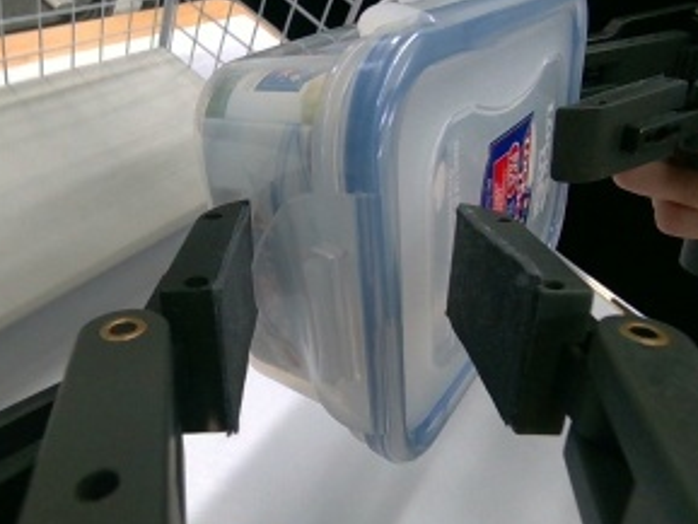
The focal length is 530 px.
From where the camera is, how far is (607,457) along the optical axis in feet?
0.243

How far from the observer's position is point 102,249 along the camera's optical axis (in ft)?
0.957

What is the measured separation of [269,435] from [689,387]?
9.67 inches

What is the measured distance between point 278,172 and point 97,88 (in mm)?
333

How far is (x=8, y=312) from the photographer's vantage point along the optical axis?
250 mm

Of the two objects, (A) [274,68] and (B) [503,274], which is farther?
(A) [274,68]

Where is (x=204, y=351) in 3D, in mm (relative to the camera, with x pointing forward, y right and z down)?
(79, -22, 14)

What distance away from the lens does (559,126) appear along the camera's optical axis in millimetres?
155

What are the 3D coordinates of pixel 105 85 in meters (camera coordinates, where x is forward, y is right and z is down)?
(0.374, -0.180, -0.130)

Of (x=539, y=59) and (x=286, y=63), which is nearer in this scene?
(x=286, y=63)

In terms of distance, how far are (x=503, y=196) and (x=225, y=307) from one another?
0.110m

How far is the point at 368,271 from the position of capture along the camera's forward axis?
0.103 metres

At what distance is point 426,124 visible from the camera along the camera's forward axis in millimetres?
107

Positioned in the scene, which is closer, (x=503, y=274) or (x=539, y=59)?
(x=503, y=274)

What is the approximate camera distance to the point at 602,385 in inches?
2.78

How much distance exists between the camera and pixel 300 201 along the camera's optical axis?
0.104 m

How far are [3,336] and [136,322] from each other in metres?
0.234

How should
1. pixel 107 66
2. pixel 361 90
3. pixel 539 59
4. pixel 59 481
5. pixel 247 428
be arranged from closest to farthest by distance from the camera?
pixel 59 481
pixel 361 90
pixel 539 59
pixel 247 428
pixel 107 66

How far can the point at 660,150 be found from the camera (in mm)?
166

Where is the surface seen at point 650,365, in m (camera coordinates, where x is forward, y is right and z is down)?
(0.069, 0.038, 0.013)

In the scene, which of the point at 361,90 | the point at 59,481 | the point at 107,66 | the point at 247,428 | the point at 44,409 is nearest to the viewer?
the point at 59,481

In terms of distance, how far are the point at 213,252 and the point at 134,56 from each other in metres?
0.391

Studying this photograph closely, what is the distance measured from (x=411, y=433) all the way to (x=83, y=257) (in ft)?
0.727
